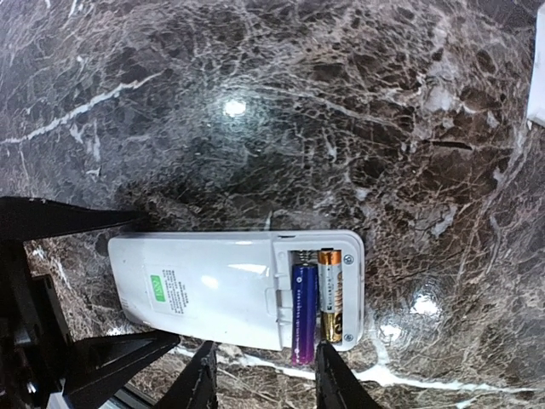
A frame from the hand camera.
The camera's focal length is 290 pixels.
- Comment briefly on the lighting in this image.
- Fairly dim, with bright reflected spots.
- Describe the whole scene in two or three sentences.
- A white device with a green mark and small printed text on its label lies on a dark, glossy surface with pale veins. Its battery compartment is open, showing a blue battery that sticks out at an end and an orange and black one beside it. Black gripper parts come in from the left and bottom, and part of a white object shows at the right edge.
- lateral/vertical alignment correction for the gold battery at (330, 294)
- Right 1.0 inches, then up 0.3 inches.
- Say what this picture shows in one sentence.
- A white plastic device with an open compartment and two batteries lies on a dark marbled surface, with black gripper parts at the edge of the view.
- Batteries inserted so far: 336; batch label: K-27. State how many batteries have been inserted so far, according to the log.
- The log says 336 batteries have been inserted so far.
